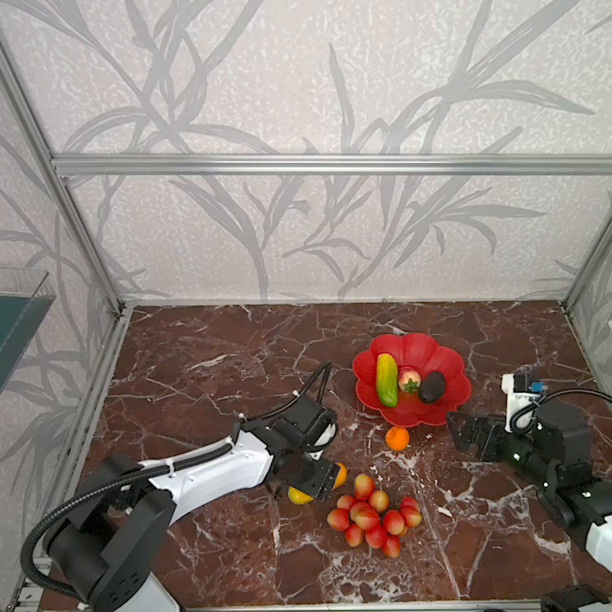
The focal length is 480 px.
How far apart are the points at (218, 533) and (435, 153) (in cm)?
85.3
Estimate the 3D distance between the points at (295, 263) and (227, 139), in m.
0.339
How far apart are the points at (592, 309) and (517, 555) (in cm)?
67.7
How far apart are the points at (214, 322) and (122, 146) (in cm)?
44.2
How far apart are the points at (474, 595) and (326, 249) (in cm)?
78.3
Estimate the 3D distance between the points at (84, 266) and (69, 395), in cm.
30.2
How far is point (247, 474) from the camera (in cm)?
60.2
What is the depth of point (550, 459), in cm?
63.3
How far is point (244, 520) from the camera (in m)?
0.884
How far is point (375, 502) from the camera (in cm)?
84.8
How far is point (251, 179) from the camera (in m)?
1.013
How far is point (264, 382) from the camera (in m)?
1.087
